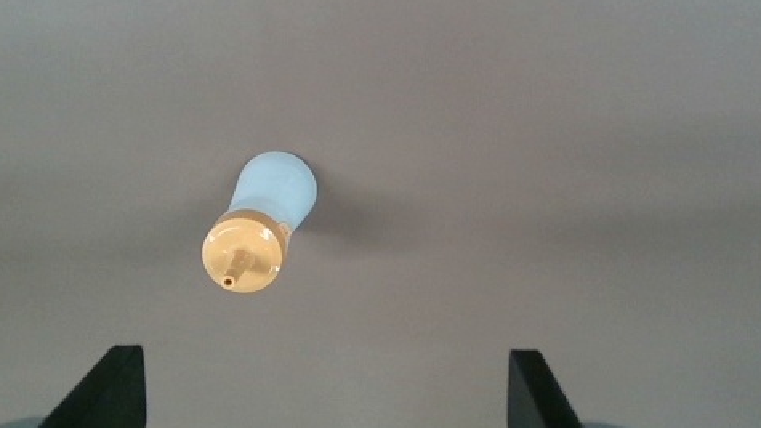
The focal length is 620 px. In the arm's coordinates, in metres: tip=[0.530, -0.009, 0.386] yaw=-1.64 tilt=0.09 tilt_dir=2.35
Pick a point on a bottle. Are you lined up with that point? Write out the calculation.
Bottle: pixel (274, 197)
Where the gripper would land: (382, 124)
Gap right in the picture ~ -0.076 m
Gap up in the picture ~ -0.039 m
Picture right, in the arm's axes = (cos(yaw), sin(yaw)) = (cos(-1.64), sin(-1.64)) = (-0.069, -0.998)
Picture up, in the arm's axes = (-sin(yaw), cos(yaw)) = (0.998, -0.069)
Move = gap right * picture right + gap up * picture up = -0.076 * (-0.069, -0.998) + (-0.039) * (0.998, -0.069) = (-0.034, 0.079) m
Target = tip + move = (0.530, -0.009) + (-0.034, 0.079) = (0.496, 0.070) m
Length of the move = sqrt((-0.034)**2 + 0.079**2) = 0.086 m
Lined up (within 0.02 m)? 0.086 >= 0.02, so no
